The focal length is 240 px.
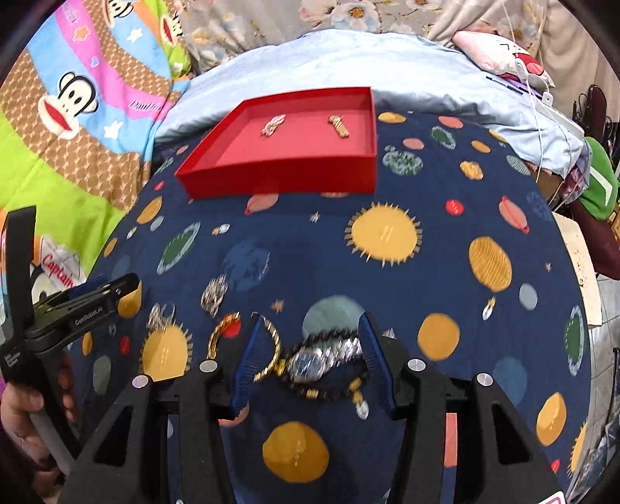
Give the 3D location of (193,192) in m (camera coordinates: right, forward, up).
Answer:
(-0.155, 0.279, 0.091)

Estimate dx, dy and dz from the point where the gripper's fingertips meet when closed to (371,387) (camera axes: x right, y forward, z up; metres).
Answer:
(0.041, 0.018, -0.052)

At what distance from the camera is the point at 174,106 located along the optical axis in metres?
0.52

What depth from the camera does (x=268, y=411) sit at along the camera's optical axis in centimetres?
14.8

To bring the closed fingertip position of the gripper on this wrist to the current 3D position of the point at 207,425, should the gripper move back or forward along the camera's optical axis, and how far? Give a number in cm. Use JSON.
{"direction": "back", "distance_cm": 8.0}

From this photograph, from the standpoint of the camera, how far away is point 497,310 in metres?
0.15

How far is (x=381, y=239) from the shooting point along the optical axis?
0.686ft

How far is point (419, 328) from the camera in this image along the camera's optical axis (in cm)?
16.2

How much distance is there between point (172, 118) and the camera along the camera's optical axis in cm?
45.5

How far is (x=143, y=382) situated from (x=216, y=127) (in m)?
0.37

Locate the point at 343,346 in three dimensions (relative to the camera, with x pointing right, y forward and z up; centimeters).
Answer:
(2.3, 16.3, -6.0)

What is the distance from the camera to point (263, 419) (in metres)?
0.14

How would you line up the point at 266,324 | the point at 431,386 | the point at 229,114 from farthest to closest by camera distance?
1. the point at 229,114
2. the point at 266,324
3. the point at 431,386

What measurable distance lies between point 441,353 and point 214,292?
0.20 m

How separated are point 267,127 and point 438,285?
0.35 meters

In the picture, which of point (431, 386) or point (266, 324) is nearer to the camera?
point (431, 386)

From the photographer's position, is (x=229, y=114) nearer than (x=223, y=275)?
No

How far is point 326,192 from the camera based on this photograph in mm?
250

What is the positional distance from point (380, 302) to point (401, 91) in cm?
40.3

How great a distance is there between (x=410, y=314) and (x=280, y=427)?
0.13 metres

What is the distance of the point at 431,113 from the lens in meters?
0.36

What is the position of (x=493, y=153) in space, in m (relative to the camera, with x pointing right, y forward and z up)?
(0.281, 0.264, 0.166)

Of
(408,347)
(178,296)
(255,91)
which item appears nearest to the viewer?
(408,347)

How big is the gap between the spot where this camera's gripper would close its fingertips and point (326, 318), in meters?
0.05

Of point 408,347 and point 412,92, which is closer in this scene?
point 408,347

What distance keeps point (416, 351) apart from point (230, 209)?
24.0 centimetres

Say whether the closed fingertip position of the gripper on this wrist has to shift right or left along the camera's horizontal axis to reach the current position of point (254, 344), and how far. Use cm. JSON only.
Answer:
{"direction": "left", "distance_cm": 2.5}
